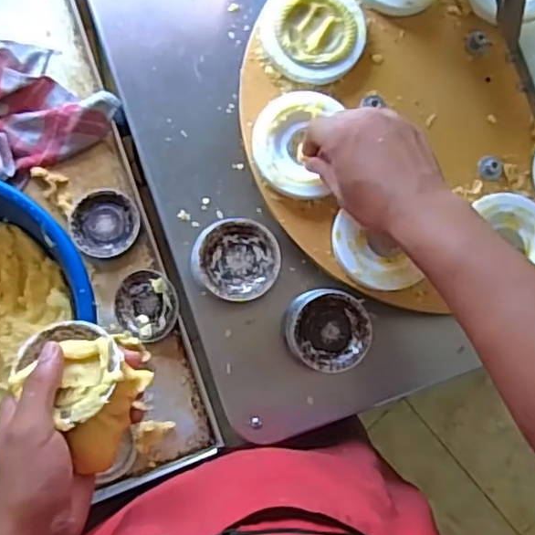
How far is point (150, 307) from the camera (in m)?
0.679
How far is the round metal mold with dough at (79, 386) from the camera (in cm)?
46.3
